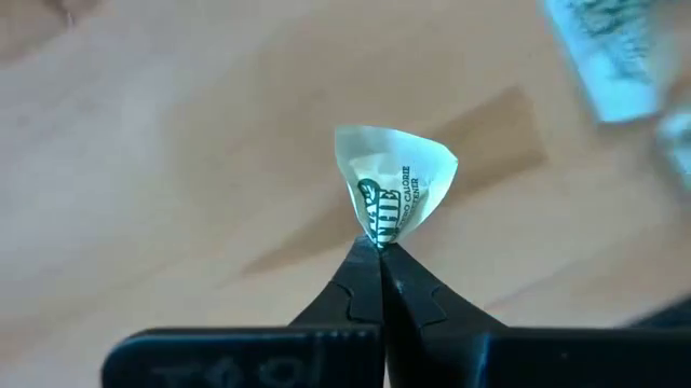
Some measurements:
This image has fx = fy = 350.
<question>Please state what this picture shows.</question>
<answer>The picture shows a black gripper grasping a small printed sweetener packet over a blurred, light brown surface.</answer>
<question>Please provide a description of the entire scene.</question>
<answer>A black gripper holds a pale paper sweetener packet with dark green printing above a light brown, wood-like surface. At the upper right, blurred white and pale blue objects with greenish markings are partly visible. The background is out of focus.</answer>
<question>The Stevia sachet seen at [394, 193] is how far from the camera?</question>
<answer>0.103 m</answer>
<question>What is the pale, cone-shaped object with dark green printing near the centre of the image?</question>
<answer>It is a paper packet of zero-calorie sweetener.</answer>
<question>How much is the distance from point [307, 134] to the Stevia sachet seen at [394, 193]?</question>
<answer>0.032 m</answer>
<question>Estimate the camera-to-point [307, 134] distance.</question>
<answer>0.105 m</answer>
